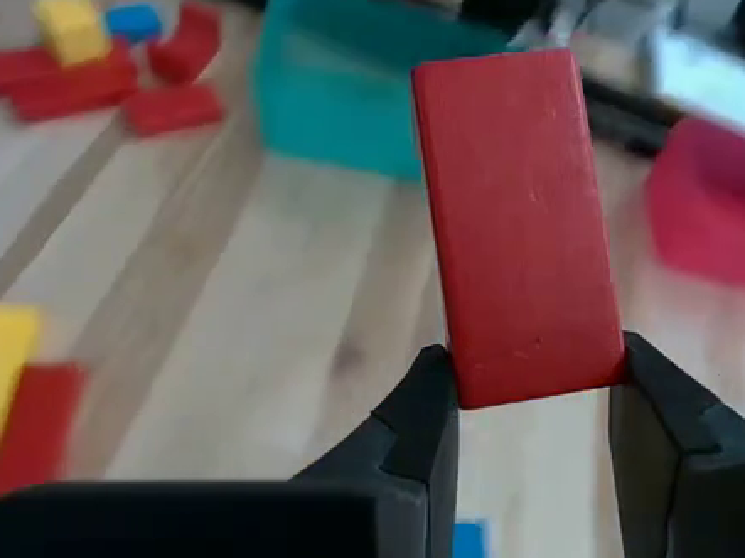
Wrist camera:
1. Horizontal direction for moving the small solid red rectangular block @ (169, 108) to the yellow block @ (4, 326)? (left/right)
left
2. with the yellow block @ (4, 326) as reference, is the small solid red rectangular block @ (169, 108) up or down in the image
up
